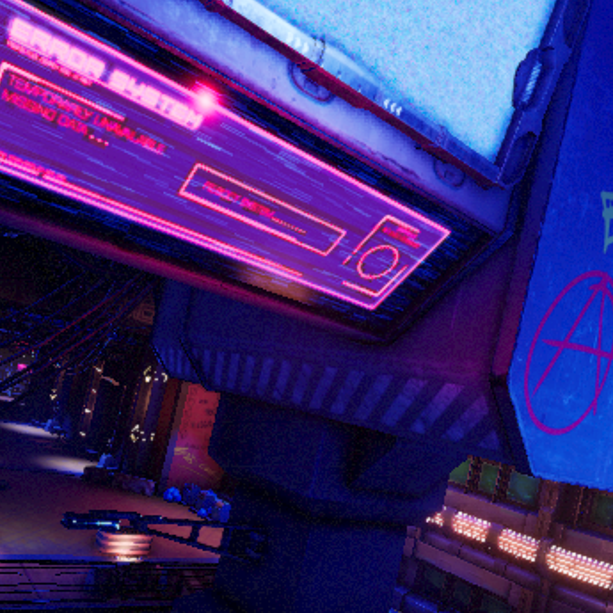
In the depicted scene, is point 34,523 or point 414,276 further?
point 34,523

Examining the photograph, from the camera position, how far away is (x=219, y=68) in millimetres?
3542

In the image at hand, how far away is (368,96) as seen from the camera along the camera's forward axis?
3839mm

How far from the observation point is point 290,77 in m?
3.85

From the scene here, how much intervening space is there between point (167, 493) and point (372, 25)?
31.3 metres

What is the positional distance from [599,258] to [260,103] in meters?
3.79

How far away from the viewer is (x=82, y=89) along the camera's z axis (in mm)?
3377

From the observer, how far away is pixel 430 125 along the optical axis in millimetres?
4244

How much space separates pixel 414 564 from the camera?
76.7 ft

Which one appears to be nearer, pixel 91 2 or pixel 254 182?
pixel 91 2

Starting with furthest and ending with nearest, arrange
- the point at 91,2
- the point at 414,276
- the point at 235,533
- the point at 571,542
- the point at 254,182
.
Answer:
the point at 571,542 → the point at 235,533 → the point at 414,276 → the point at 254,182 → the point at 91,2

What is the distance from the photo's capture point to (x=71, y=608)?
49.2ft

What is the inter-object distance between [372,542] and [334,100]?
22.7 feet

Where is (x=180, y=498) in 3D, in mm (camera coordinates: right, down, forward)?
(-7389, 11220, 31236)

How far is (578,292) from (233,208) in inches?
131

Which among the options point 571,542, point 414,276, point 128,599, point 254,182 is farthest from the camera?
point 571,542

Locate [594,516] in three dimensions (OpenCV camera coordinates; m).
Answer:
(9.37, 7.11, 19.89)

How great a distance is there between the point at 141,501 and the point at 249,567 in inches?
919

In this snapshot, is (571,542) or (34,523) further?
(34,523)

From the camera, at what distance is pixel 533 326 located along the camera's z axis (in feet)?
17.2

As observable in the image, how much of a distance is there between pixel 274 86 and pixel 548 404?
369 centimetres

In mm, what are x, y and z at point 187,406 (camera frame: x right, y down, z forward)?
(-7258, 6066, 32992)

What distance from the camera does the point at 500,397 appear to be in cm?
516
